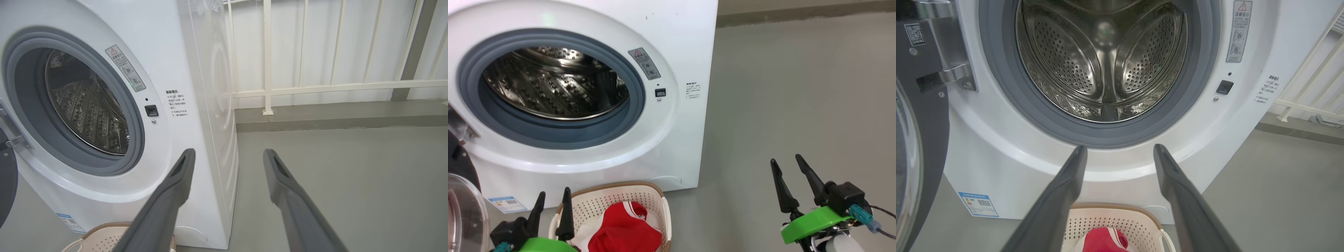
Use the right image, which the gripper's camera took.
Do you think the metal hinge at pixel 955,74 or point 1004,105 is closer to the camera? Answer: The metal hinge at pixel 955,74
Do you think point 1235,126 or point 1295,126 is closer to the camera? Answer: Point 1235,126
Do you think point 1056,16 or point 1252,54 is closer to the camera? Answer: Point 1252,54
Do you think point 972,25 or point 1136,223 is closer to the camera? Answer: Point 972,25
The metal hinge at pixel 955,74 is how far from point 1235,126 in centimeters? Answer: 45.6 cm
What is the direct line distance between point 972,25 and point 1004,105 in centimeters? Answer: 11.5 cm
